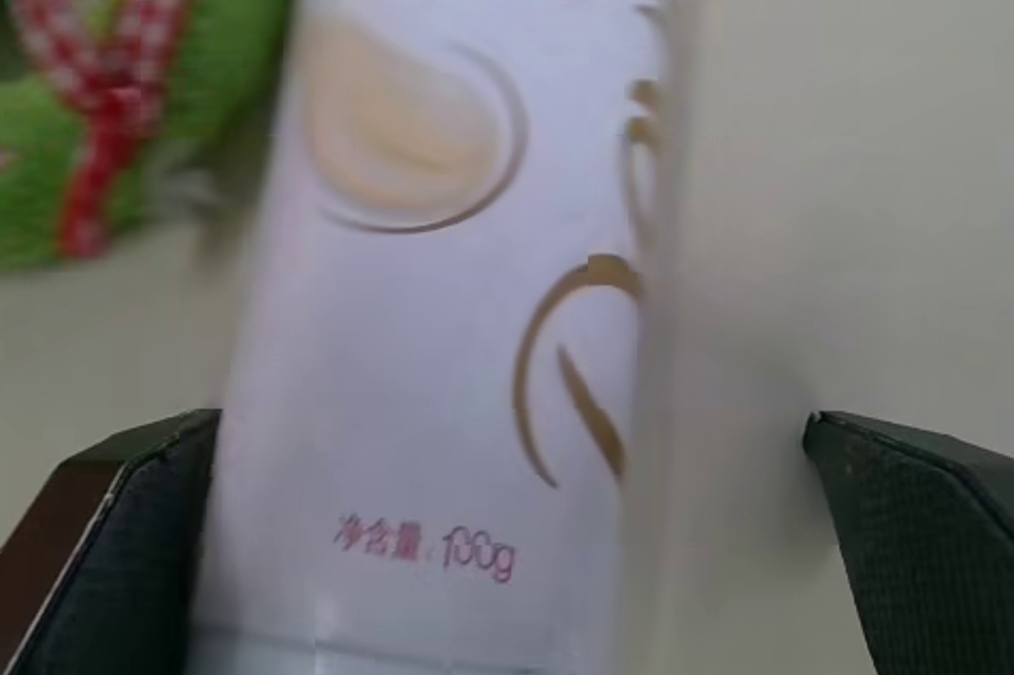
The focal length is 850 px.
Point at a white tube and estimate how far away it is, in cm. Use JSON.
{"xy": [405, 588], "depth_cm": 7.8}
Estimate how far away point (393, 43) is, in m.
0.093
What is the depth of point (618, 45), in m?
0.100
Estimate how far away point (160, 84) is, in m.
0.103
